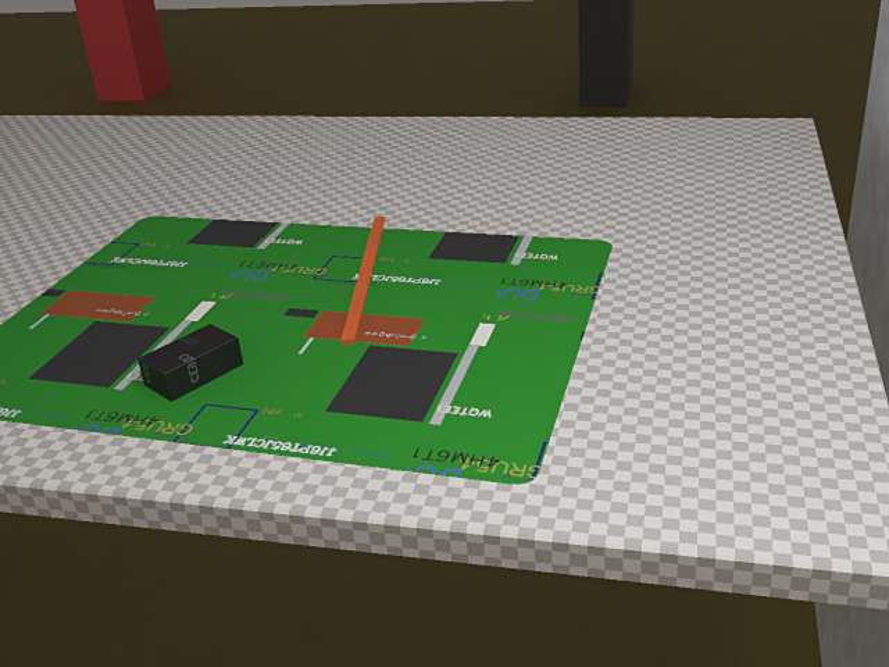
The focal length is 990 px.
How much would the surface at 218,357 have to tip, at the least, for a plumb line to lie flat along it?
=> 0°.
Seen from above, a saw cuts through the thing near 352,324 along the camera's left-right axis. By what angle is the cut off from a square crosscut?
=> 5°.
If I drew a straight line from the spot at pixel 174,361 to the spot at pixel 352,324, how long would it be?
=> 158 mm.
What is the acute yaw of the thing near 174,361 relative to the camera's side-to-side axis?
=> 47°.
